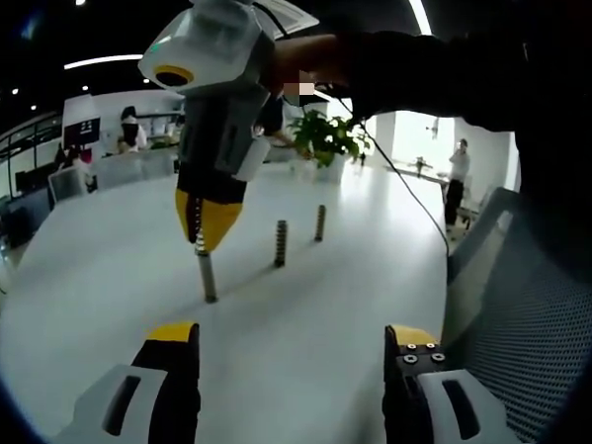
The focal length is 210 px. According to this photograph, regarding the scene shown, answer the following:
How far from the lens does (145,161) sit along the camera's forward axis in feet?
2.986

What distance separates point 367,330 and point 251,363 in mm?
108

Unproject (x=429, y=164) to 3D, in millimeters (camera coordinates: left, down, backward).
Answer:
(-2608, -1146, -3393)

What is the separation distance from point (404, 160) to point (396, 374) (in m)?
4.474

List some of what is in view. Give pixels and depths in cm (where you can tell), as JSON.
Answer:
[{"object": "spring", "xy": [198, 227], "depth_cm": 16.6}, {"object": "mesh chair", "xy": [516, 311]}]

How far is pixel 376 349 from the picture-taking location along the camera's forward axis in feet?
0.483

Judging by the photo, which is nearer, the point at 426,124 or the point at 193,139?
the point at 193,139

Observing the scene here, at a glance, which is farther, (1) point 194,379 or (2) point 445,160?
(2) point 445,160

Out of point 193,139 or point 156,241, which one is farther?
point 156,241

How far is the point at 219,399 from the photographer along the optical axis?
9.7cm

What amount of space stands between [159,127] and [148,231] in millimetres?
4428

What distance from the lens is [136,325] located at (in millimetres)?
136

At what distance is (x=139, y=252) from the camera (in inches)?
10.05

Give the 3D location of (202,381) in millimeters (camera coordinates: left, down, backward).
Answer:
(68, 114, -107)

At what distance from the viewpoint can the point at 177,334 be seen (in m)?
0.080

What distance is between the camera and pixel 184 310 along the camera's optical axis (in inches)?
6.78

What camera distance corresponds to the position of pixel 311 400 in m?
0.104

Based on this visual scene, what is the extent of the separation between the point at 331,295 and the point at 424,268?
0.563 feet
